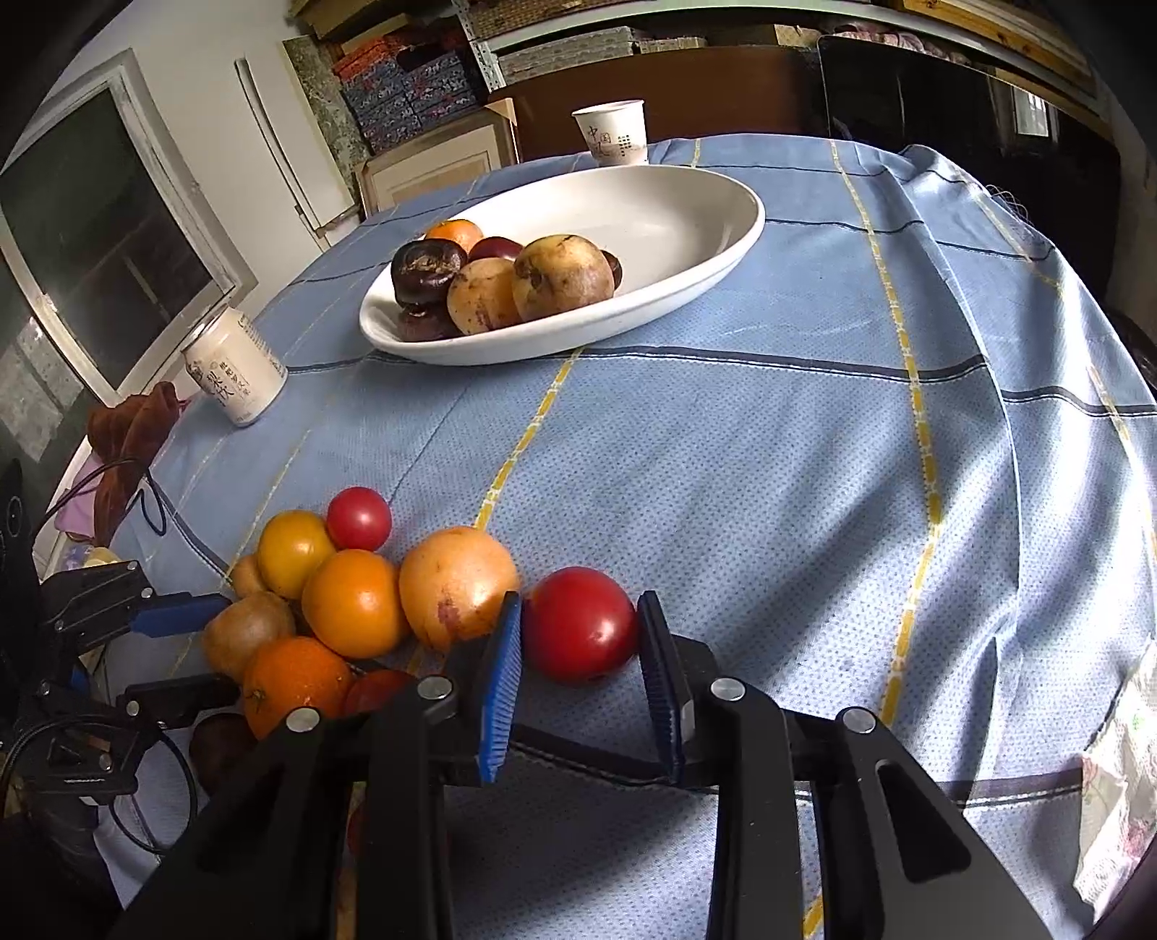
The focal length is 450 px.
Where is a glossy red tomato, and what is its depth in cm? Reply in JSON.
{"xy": [580, 635], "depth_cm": 10.8}
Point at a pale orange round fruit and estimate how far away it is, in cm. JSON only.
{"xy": [457, 588], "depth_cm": 11.9}
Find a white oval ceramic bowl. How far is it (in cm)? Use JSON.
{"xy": [693, 239], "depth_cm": 24.0}
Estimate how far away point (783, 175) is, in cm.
30.9
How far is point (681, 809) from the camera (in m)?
0.087
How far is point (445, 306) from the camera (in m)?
0.215
